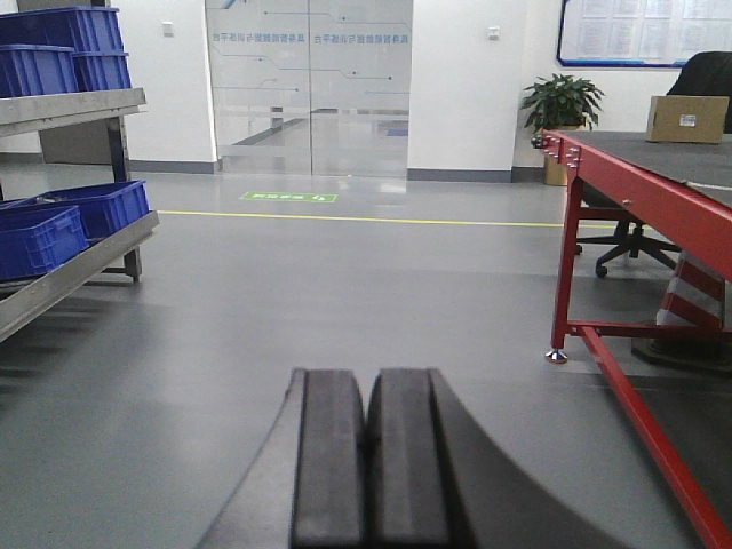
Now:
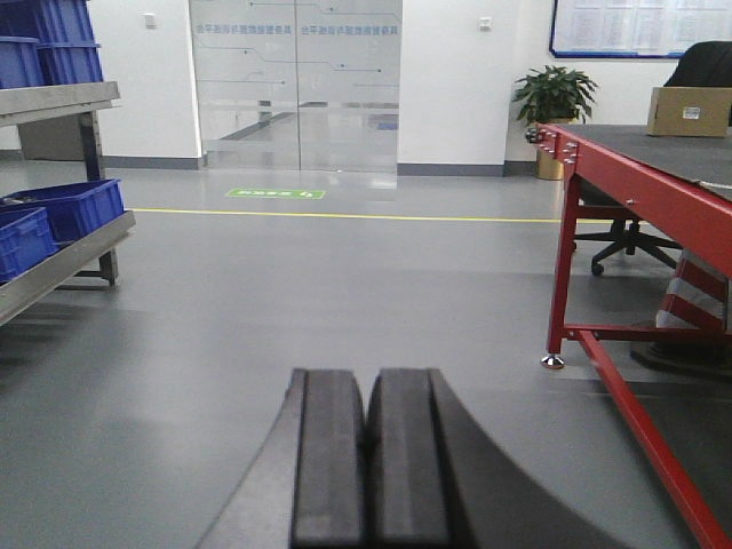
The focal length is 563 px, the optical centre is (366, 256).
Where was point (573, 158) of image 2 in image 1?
[575, 162]
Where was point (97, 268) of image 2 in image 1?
[122, 265]
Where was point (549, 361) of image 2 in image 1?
[553, 356]
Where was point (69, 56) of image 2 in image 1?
[100, 64]
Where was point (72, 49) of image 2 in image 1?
[103, 58]
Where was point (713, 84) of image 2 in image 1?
[714, 92]
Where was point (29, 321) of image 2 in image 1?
[60, 314]
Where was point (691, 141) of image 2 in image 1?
[688, 147]
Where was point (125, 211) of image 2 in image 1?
[149, 210]
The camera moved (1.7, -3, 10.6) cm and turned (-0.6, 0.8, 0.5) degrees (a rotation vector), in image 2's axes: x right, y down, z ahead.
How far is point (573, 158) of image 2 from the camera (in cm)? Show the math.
In image 1: (575, 162)
Lens distortion: small
With the camera's turn undone = (575, 162) rotated by (0.6, -0.8, -0.5) degrees = (566, 155)
Parallax in x = 566 − 573 = -7 px, too small to triangulate
Depth ≈ 176.6 cm
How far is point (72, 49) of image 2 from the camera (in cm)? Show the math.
In image 1: (103, 58)
Lens distortion: small
With the camera's turn undone = (103, 58) rotated by (0.6, -0.8, -0.5) degrees = (91, 52)
Parallax in x = 91 − 72 = 19 px
Pixels from centre = 91 − 366 = -275 px
Depth = (focal length × move right − pixels from centre × move ahead) ÷ parallax = (563 × 1.7 − (-275) × 10.6) ÷ 19 = (957.1 − (-2915)) ÷ 19 = 3872.1 ÷ 19 = 203.8 cm
